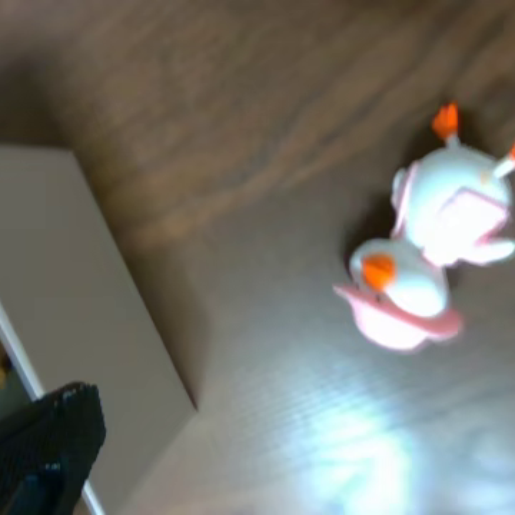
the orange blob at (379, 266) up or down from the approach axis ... Down.
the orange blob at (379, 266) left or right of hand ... Right.
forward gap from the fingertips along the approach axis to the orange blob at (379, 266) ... 5.1 in.
